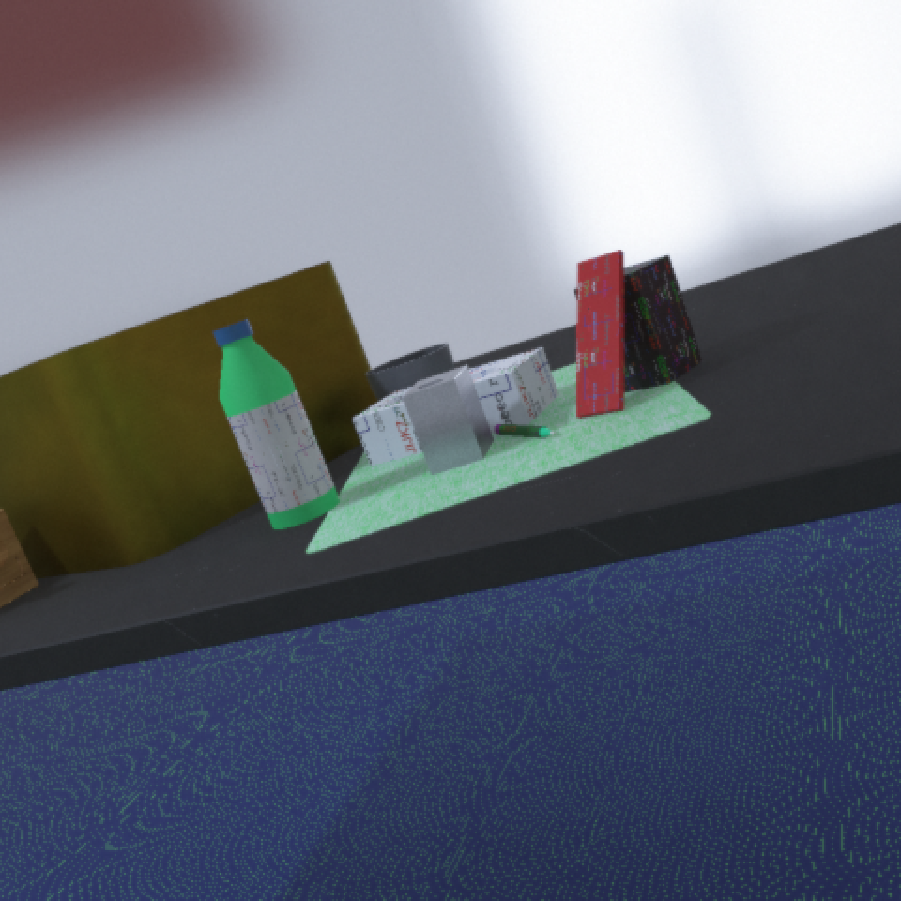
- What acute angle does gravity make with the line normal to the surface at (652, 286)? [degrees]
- 90°
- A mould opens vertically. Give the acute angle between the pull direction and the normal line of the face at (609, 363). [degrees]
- 58°
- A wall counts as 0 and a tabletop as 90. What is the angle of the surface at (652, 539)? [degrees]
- 0°
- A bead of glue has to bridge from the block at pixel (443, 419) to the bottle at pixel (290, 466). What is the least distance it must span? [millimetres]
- 86 millimeters
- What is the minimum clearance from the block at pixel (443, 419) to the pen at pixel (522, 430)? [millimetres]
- 7 millimeters
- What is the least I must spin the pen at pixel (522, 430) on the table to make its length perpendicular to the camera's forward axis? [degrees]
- 66°
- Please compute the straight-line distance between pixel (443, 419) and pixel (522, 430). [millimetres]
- 69 millimeters
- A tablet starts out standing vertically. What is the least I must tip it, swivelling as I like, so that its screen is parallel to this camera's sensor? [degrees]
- 11°
